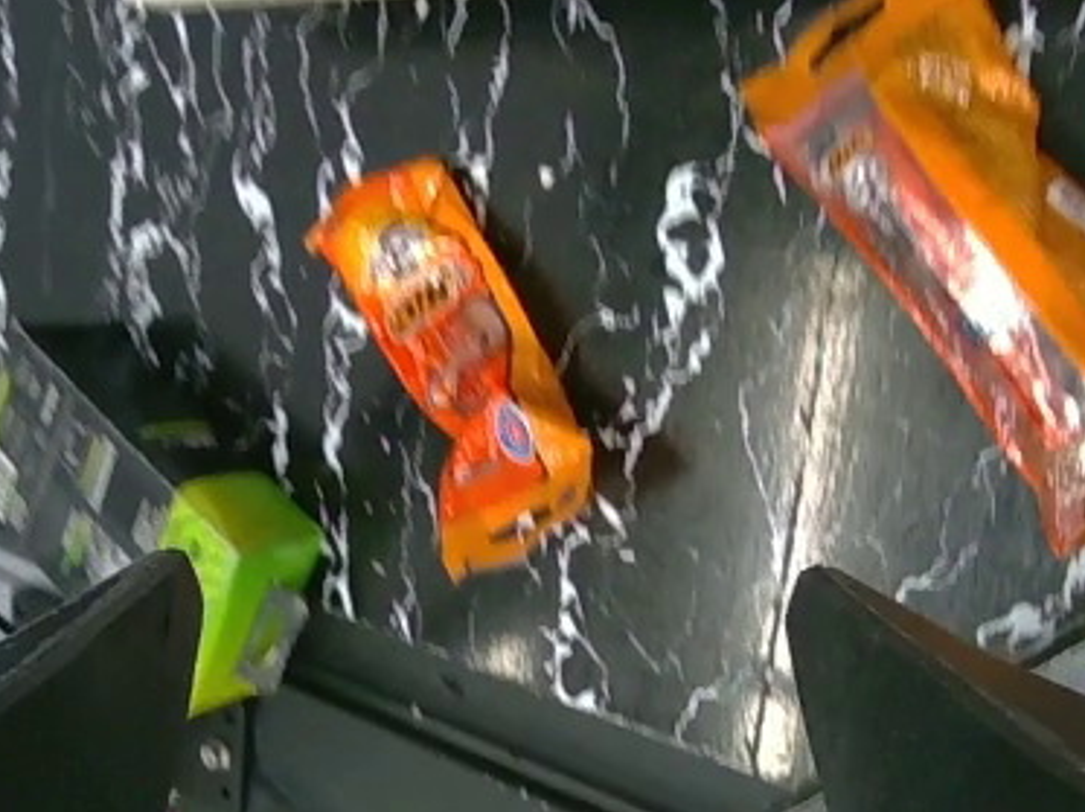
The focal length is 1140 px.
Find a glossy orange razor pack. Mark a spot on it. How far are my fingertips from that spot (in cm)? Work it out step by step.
Where the fingertips would meet: pixel (481, 589), depth ≈ 14.9 cm
Glossy orange razor pack: pixel (402, 240), depth ≈ 43.8 cm
Forward = object depth − fingertip depth = 43.8 − 14.9 = 28.9 cm
Right of the fingertips ≈ -3.3 cm
Down from the fingertips ≈ -9.6 cm
Total distance = √(forward² + right² + down²) = √(28.9² + (-3.3)² + (-9.6)²) = 30.6 cm
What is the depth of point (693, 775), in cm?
41.8
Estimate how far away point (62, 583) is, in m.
0.542
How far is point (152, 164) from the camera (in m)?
0.549
